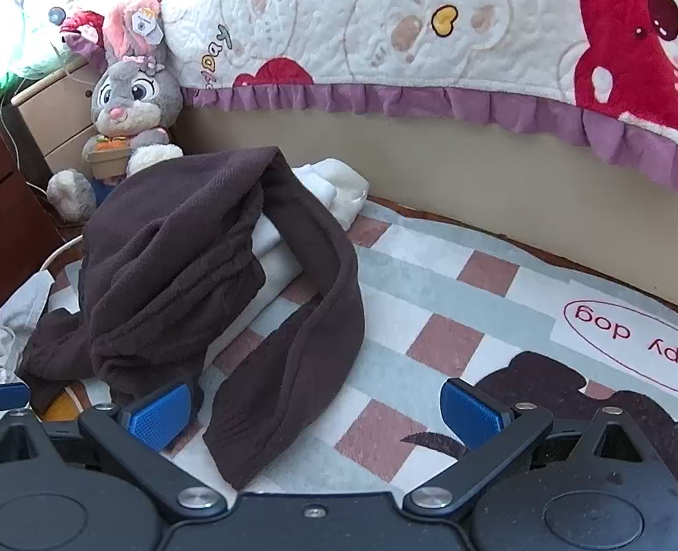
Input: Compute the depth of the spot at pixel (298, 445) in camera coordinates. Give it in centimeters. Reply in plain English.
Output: Relative to the camera, the spot at pixel (298, 445) sits at a depth of 38.0 cm.
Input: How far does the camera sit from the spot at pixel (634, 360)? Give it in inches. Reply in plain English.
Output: Seen from the camera, the spot at pixel (634, 360) lies at a depth of 13.9 in.
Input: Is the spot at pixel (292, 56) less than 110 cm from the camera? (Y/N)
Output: Y
